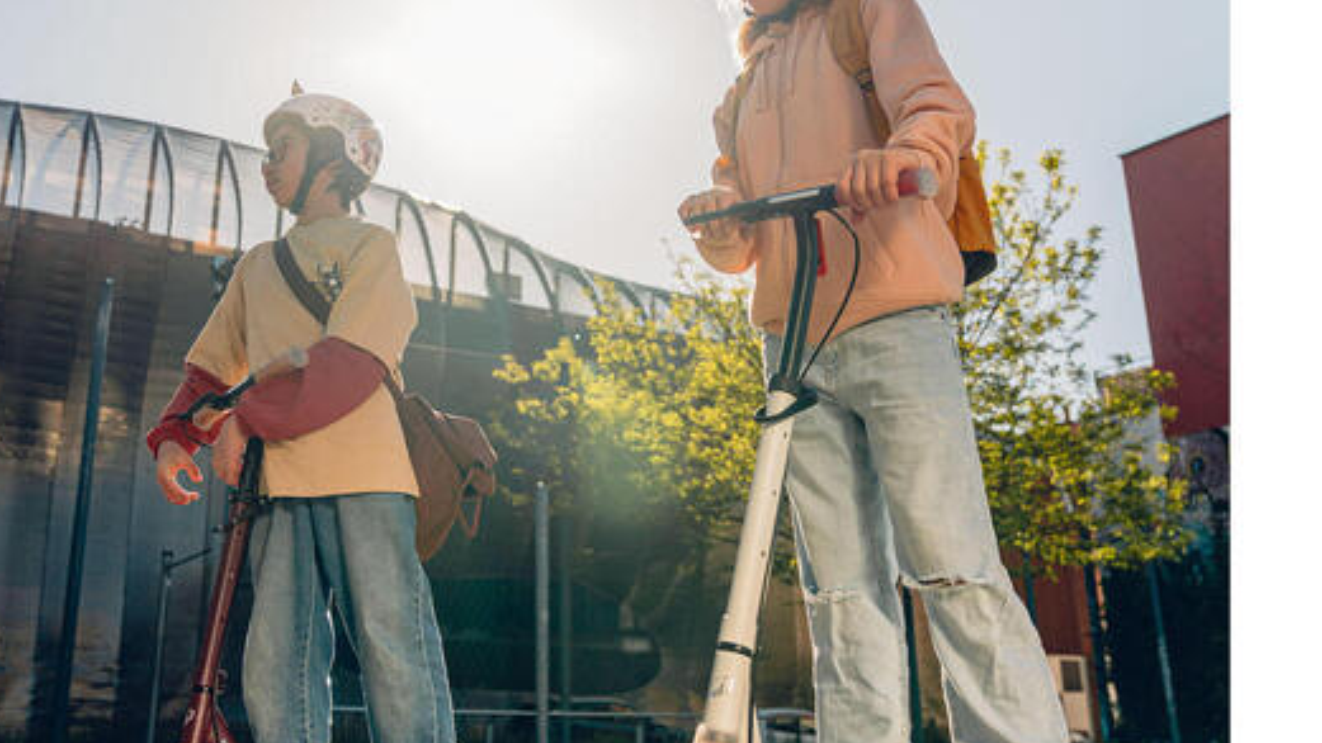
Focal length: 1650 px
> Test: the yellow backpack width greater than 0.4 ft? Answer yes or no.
yes
